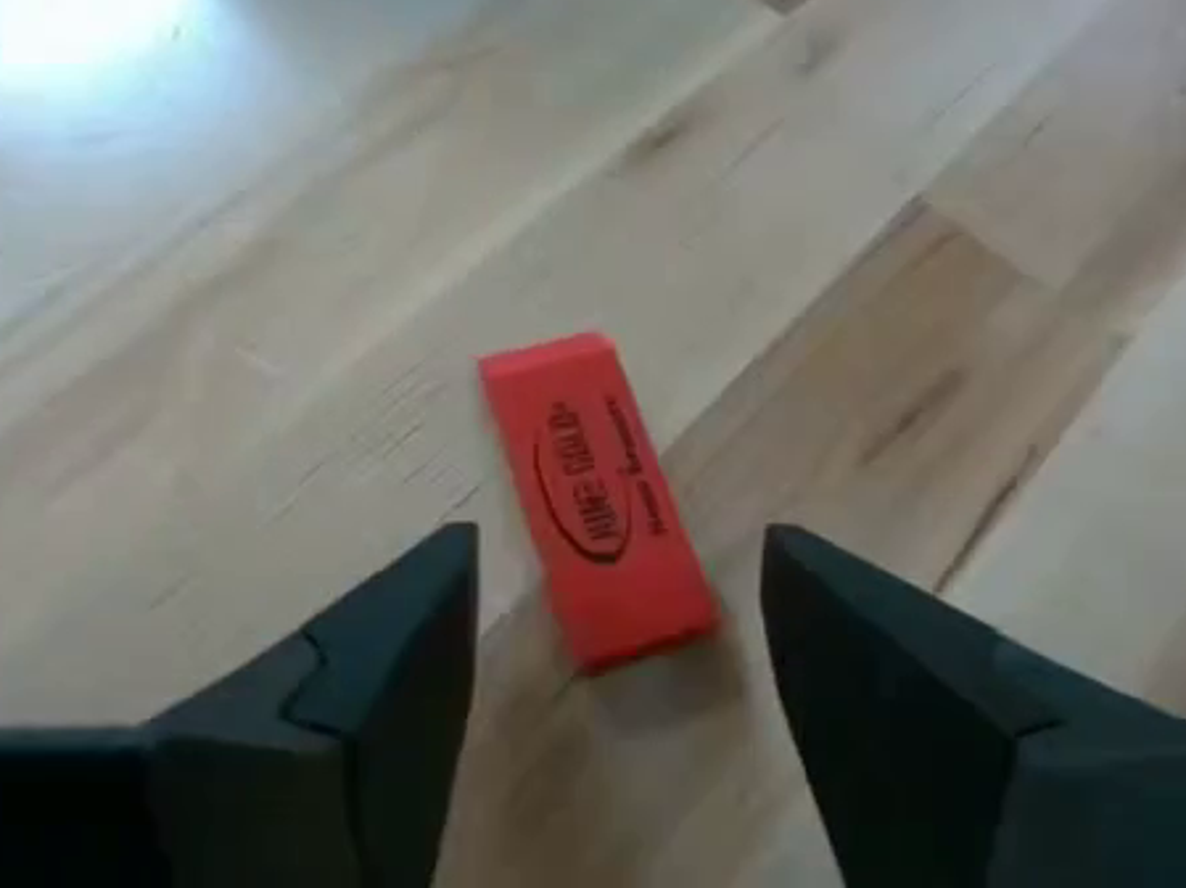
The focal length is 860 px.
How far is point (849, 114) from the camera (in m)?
0.164
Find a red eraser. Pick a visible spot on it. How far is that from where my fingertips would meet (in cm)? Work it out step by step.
Where the fingertips would meet: pixel (637, 569), depth ≈ 11.0 cm
Red eraser: pixel (632, 598), depth ≈ 12.0 cm
Forward = object depth − fingertip depth = 12.0 − 11.0 = 1.0 cm
Right of the fingertips ≈ 0.0 cm
Down from the fingertips ≈ 0.6 cm
Distance = √(forward² + right² + down²) = √(1.0² + 0.0² + 0.6²) = 1.2 cm
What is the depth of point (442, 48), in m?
0.164
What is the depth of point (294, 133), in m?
0.153
